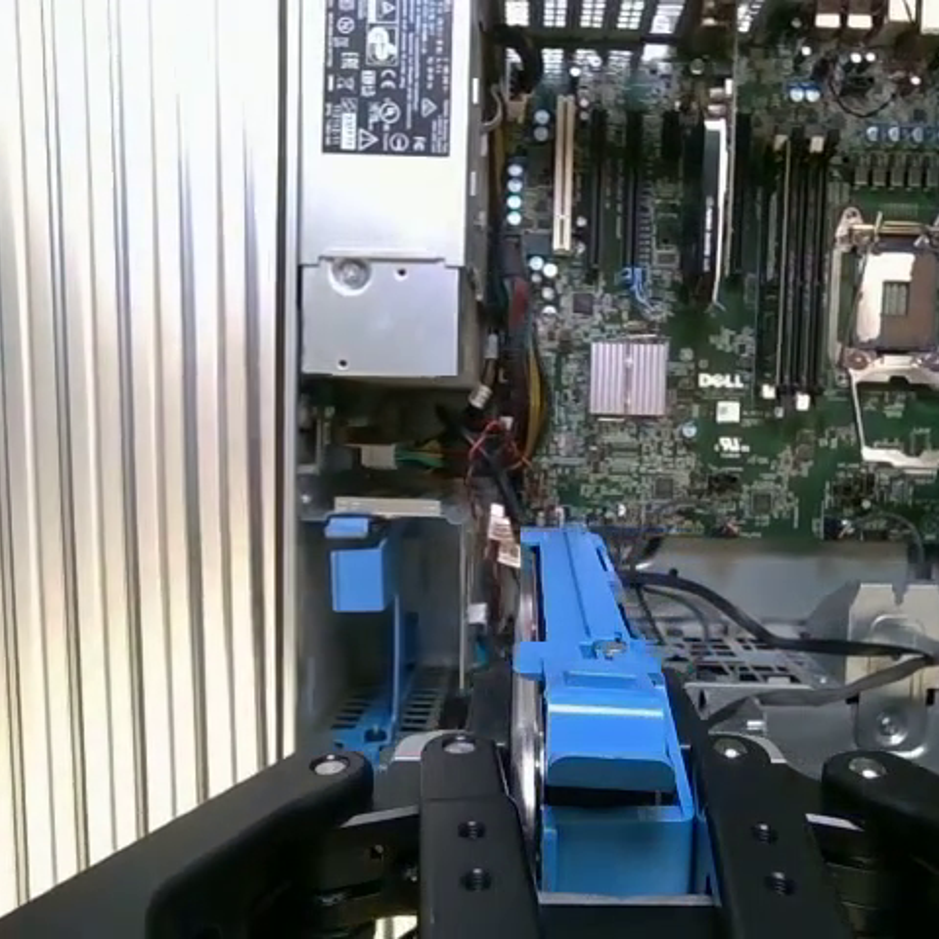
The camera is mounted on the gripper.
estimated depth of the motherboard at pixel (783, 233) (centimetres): 44
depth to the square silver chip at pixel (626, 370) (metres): 0.45
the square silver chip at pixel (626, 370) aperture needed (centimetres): 4
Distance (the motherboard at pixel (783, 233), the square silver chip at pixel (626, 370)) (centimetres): 12
